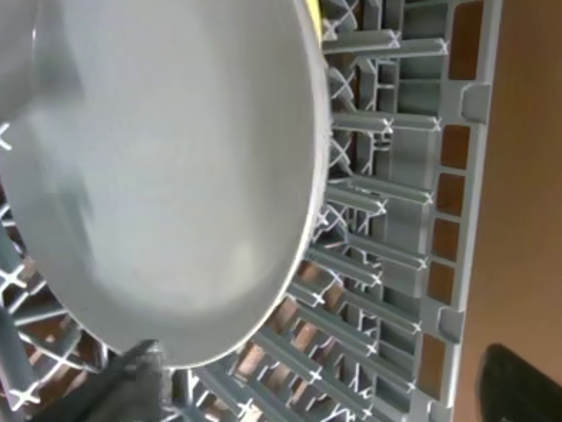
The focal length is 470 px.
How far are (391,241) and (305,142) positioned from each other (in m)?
0.307

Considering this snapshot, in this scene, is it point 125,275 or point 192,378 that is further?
point 192,378

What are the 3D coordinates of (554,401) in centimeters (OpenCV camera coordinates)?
(4.0, 2.8, 6.6)

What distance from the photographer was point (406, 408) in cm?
44.8

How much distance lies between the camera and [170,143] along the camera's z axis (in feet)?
0.594

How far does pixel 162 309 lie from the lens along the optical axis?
20.5 centimetres

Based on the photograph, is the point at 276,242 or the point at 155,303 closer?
the point at 276,242

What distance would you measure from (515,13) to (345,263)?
33.3cm

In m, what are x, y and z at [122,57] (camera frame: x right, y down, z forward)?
(-0.063, -0.062, 0.189)

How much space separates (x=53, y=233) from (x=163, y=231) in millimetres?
76

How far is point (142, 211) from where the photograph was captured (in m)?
0.206

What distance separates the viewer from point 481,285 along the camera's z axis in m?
0.543

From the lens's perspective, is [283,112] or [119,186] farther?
[119,186]

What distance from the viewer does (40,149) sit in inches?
9.32

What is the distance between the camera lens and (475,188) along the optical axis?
0.364m

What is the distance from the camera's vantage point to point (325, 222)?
37.8 cm

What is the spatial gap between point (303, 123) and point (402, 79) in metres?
0.303

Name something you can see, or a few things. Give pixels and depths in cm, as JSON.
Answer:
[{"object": "pale plate", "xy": [148, 155], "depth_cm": 19.3}]
